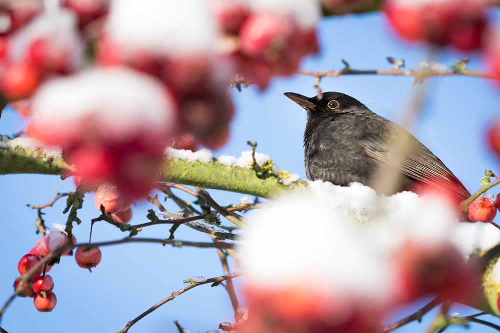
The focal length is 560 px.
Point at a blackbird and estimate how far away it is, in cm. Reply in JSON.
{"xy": [368, 149], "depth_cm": 49.9}
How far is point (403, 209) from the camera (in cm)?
28.8
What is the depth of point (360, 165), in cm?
48.1
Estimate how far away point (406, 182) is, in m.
0.49
